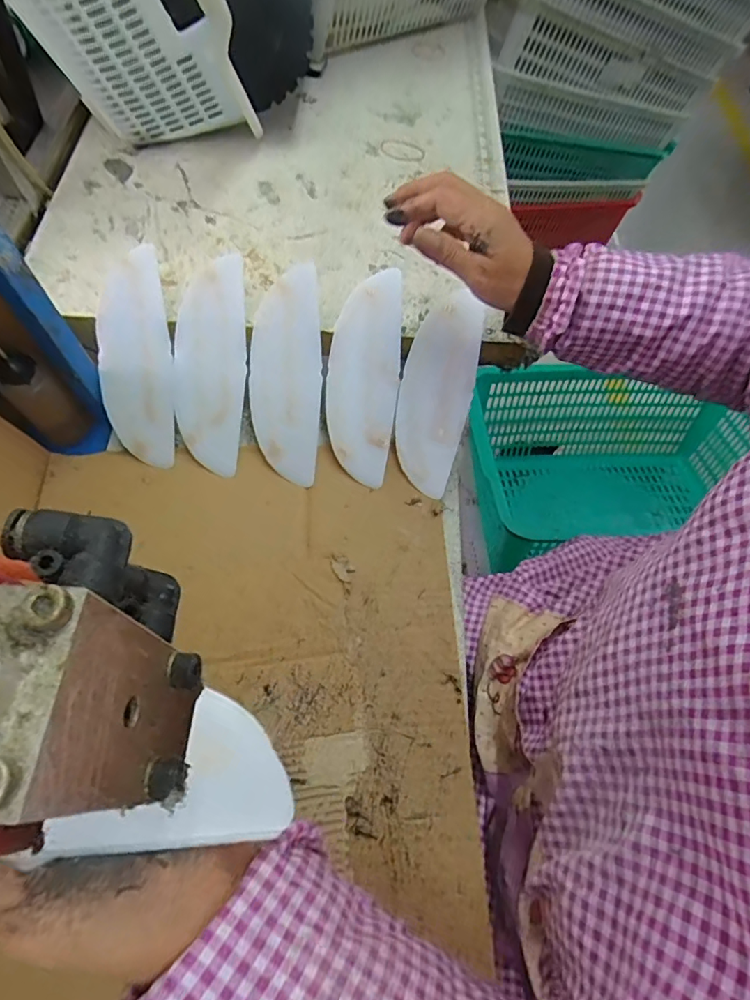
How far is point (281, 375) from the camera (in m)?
0.519
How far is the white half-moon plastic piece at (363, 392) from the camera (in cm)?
53.1
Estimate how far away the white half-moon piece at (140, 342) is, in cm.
52.3
